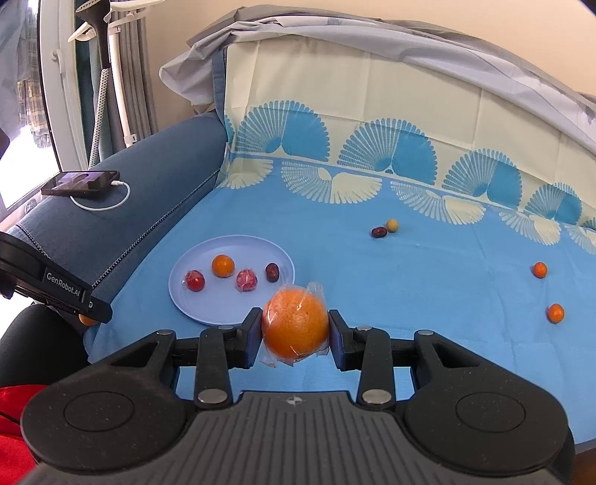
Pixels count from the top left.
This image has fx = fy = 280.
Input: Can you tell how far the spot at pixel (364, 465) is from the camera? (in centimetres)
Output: 3.7 cm.
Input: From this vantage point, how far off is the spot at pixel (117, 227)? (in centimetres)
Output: 40.3 cm.
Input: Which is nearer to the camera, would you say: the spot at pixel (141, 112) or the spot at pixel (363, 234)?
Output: The spot at pixel (363, 234).
